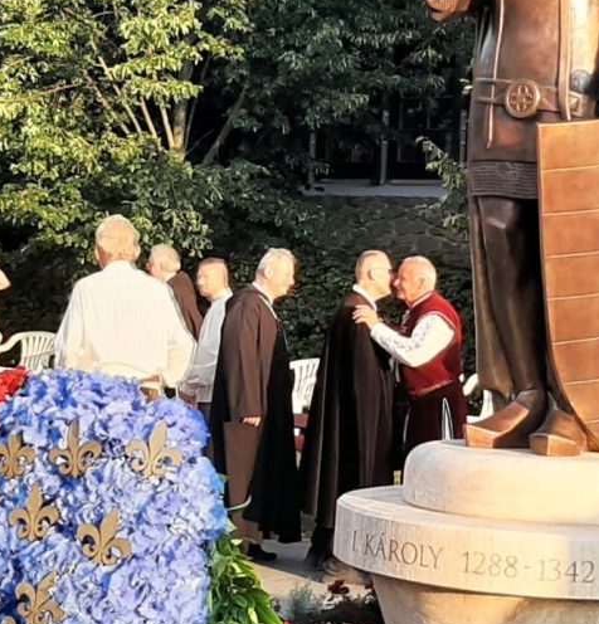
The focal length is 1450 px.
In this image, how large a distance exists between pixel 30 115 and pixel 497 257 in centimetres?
1072

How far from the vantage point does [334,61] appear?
16.9m

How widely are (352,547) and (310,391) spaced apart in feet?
26.6

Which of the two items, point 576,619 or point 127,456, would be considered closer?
point 127,456

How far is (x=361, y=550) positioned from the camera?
5.43m

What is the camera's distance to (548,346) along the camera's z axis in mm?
5696

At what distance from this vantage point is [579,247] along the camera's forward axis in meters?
5.40

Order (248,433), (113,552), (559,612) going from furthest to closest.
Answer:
(248,433) > (559,612) > (113,552)

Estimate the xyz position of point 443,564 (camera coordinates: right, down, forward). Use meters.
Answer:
(0.50, 0.88, 5.07)

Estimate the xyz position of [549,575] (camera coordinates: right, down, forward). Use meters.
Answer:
(0.85, 0.90, 4.93)

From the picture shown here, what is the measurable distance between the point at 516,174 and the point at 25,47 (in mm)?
11362

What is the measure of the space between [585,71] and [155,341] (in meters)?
3.36

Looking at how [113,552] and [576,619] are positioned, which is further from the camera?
[576,619]

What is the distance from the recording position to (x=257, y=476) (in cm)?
943

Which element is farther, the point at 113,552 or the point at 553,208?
the point at 553,208

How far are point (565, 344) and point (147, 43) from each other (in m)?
11.4

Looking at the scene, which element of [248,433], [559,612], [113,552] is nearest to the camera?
[113,552]

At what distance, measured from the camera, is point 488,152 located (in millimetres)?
5716

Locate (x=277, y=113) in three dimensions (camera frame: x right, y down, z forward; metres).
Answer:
(-0.27, -2.43, 17.77)

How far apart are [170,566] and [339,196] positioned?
1717cm

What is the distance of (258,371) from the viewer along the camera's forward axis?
30.8 feet

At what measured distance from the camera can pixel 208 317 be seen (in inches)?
403

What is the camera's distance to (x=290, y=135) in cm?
1934
